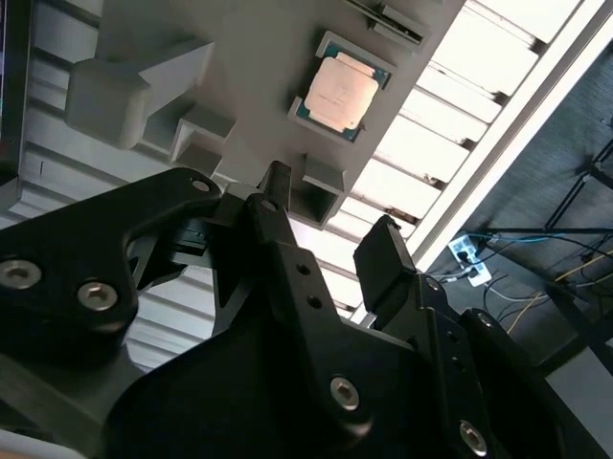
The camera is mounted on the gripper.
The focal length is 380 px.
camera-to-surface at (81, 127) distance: 16 cm
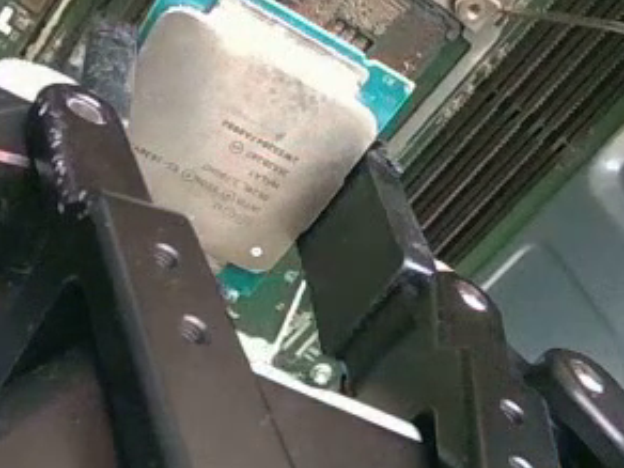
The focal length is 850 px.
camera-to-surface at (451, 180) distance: 29 cm
